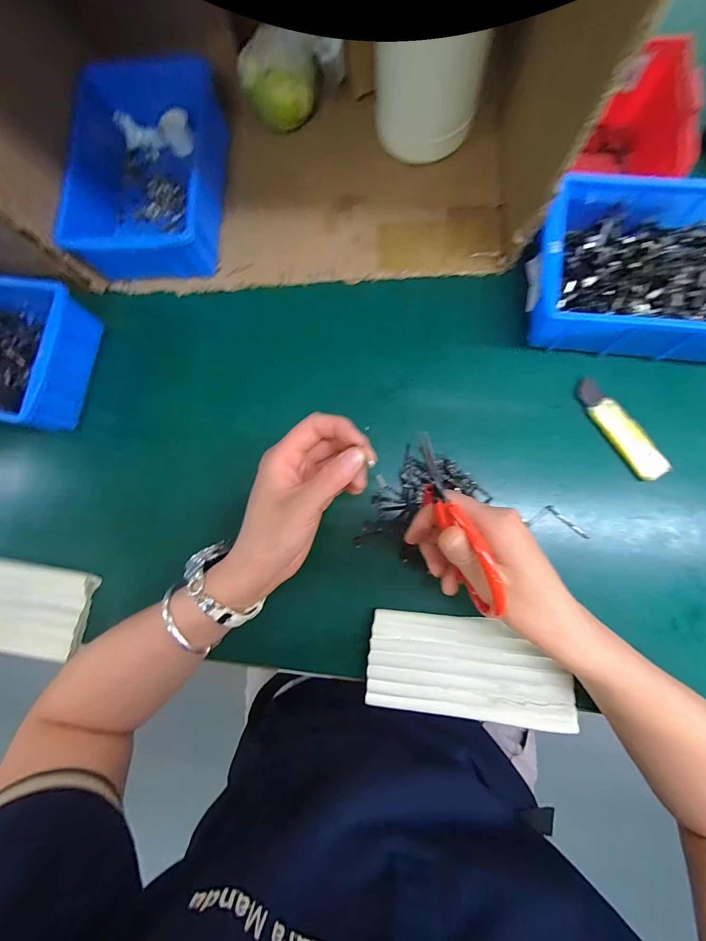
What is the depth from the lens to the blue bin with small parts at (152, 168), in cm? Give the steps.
Opposite edges: (141, 60), (141, 280)
Real size across the view: about 22.9 cm
Size in the image = 280 - 60 = 220 px
Focal length: about 360 px
Depth = focal length * real size / size in the image = 360 * 22.9 / 220 = 37.5 cm
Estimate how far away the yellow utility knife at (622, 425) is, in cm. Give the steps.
Opposite edges: (580, 380), (659, 478)
Real size across the view: about 11.6 cm
Size in the image = sqrt((659 - 580)^2 + (478 - 380)^2) = 126 px
Depth = focal length * real size / size in the image = 360 * 11.6 / 126 = 33.1 cm
